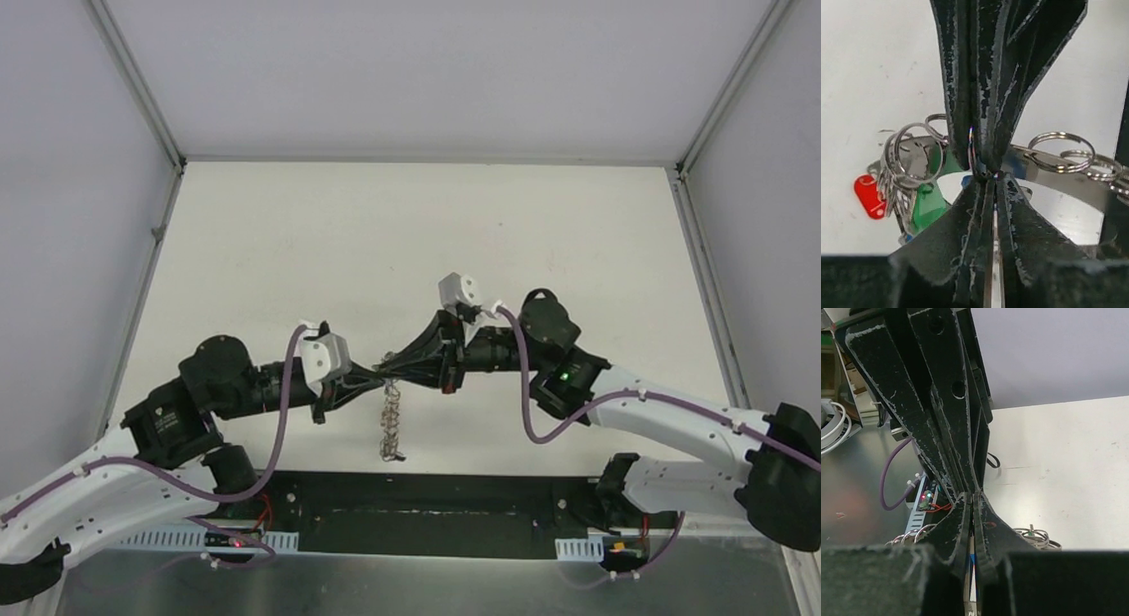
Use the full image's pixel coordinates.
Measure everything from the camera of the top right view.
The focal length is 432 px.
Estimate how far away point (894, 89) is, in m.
0.474
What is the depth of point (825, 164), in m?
0.437
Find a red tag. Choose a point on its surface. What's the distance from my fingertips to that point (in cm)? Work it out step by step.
Where the fingertips would meet: at (996, 182), depth ≈ 14.9 cm
Red tag: at (868, 195), depth ≈ 41.4 cm
Ahead = object depth - fingertip depth = 41.4 - 14.9 = 26.5 cm
Right of the fingertips ≈ -12.5 cm
Down from the fingertips ≈ 4.6 cm
Straight-line distance = sqrt(ahead^2 + right^2 + down^2) = sqrt(26.5^2 + (-12.5)^2 + 4.6^2) = 29.7 cm
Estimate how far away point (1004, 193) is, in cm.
12.0
